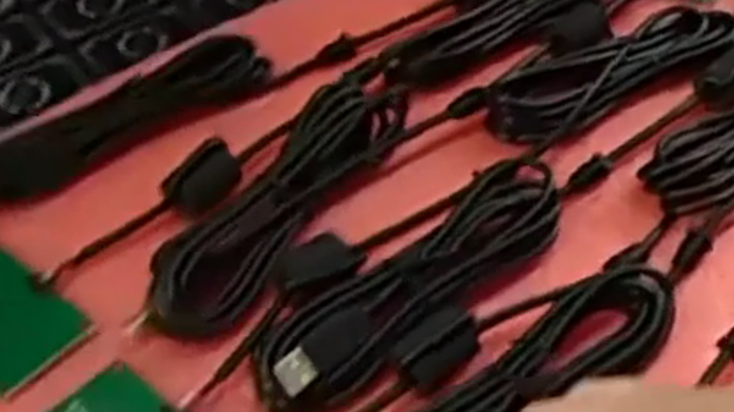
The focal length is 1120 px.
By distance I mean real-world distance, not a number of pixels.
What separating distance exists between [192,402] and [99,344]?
49mm

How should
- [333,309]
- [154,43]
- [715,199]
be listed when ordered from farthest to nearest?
[154,43] > [715,199] > [333,309]

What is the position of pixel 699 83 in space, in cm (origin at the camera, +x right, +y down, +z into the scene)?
(15.3, -5.6, 51.2)

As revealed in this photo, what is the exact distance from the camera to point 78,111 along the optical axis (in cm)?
48.0

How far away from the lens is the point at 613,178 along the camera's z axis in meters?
0.472

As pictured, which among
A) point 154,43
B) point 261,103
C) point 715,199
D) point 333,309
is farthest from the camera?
point 154,43

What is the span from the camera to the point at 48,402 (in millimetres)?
400

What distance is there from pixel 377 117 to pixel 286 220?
78mm

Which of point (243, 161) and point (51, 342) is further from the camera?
point (243, 161)

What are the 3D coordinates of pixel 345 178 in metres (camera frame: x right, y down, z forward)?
(-0.009, -0.011, 0.466)

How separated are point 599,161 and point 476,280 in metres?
0.087

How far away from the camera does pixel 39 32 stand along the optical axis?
80.5 cm

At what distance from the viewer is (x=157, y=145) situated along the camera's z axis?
48.4cm

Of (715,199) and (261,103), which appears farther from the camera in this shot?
(261,103)

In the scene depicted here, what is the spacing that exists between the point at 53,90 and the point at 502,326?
1.484 feet

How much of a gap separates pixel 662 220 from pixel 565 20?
129 mm

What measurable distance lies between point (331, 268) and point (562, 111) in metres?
0.137

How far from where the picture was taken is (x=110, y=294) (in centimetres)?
44.1

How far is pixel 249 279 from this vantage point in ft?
1.408

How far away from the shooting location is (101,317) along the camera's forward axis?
1.431 feet

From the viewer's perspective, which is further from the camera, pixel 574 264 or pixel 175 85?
pixel 175 85

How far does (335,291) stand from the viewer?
413 millimetres

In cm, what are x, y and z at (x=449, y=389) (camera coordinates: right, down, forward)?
(2.9, 6.5, 39.5)
